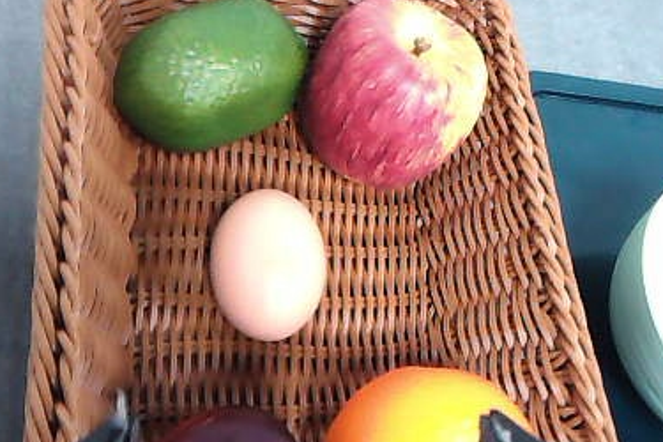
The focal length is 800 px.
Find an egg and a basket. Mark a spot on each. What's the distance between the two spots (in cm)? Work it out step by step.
Egg: at (266, 250), depth ≈ 29.1 cm
Basket: at (451, 273), depth ≈ 34.6 cm
Difference across the image ≈ 7.7 cm
Depth difference = 34.6 - 29.1 = 5.5 cm
Straight-line distance = √(difference across the image² + depth difference²) = √(7.7² + 5.5²) = 9.5 cm
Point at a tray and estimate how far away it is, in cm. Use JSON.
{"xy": [623, 140], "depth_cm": 44.3}
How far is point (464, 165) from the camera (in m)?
0.355
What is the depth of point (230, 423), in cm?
24.4
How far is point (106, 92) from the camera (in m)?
0.300
